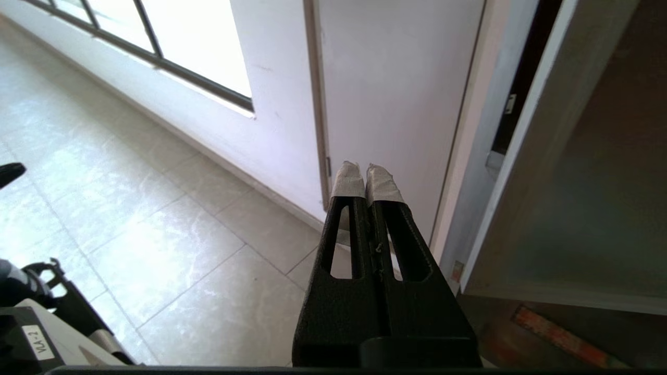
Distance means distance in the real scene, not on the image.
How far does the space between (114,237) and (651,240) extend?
7.154 feet

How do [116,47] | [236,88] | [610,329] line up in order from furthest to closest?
1. [116,47]
2. [236,88]
3. [610,329]

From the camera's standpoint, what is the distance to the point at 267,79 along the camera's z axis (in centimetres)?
129.8

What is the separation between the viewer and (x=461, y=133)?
0.891 m

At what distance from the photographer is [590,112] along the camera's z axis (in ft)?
0.749

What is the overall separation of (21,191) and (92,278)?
111.8cm

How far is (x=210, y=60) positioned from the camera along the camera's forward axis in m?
1.722

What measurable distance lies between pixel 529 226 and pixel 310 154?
112.4cm

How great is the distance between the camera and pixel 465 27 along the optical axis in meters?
0.757

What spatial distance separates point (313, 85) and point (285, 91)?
0.145 meters

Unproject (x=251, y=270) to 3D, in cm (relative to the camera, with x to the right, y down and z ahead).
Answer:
(-39.2, 38.8, 161.0)

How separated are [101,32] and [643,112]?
11.454 feet

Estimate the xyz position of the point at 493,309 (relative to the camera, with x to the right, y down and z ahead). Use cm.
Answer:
(41.8, 31.3, 87.6)

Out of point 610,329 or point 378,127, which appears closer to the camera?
point 610,329

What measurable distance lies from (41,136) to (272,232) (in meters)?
2.374

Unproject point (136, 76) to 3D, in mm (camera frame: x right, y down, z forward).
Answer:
(-1393, -794, 2364)

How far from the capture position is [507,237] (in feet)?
1.069

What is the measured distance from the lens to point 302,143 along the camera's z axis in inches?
54.24

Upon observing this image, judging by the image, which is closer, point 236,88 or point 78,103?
point 236,88

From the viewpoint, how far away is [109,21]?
2542 millimetres

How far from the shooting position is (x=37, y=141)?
8.804 feet

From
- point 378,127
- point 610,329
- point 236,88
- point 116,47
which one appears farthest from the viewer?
point 116,47

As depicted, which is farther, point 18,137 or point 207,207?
point 18,137
